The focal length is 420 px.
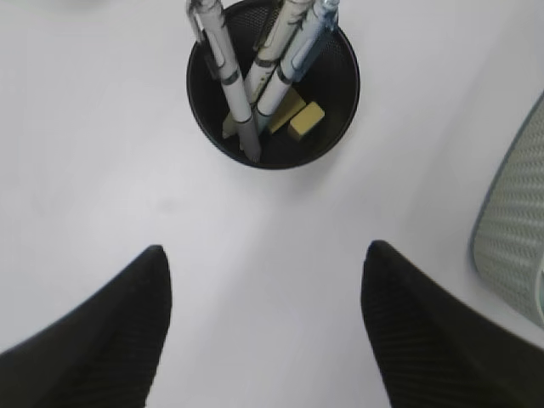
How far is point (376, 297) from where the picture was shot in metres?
0.108

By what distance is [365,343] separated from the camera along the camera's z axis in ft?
1.002

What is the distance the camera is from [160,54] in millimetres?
288

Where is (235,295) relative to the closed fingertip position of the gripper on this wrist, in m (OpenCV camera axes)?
(-0.027, 0.051, 0.177)

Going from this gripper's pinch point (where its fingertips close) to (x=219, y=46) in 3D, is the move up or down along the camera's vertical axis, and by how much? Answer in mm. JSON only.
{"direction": "up", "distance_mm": 88}

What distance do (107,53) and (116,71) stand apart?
1.3 centimetres

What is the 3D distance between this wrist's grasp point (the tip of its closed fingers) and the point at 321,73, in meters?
0.152

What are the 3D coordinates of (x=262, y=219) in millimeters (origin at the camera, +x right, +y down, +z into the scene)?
(-8, 23, 297)

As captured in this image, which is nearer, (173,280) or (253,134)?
(253,134)

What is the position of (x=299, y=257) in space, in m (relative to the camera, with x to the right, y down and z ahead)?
(0.019, 0.050, 0.299)

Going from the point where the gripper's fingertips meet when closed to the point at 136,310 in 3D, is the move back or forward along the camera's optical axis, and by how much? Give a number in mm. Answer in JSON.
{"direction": "back", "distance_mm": 30}

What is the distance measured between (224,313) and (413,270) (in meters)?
0.221

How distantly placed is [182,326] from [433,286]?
24.1 centimetres

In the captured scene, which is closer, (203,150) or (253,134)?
(253,134)

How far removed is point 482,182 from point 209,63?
21.8 cm

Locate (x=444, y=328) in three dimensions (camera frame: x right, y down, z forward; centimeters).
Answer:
(3.1, 2.6, 7.7)

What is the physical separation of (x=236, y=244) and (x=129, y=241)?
75 millimetres

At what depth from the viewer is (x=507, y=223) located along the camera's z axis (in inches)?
10.12

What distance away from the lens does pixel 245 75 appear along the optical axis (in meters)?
0.238

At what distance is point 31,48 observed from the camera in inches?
11.19

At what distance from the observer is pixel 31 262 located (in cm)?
29.2

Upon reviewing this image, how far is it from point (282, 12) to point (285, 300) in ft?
0.643

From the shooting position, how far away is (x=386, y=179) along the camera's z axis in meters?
0.300

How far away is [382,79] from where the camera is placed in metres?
0.298
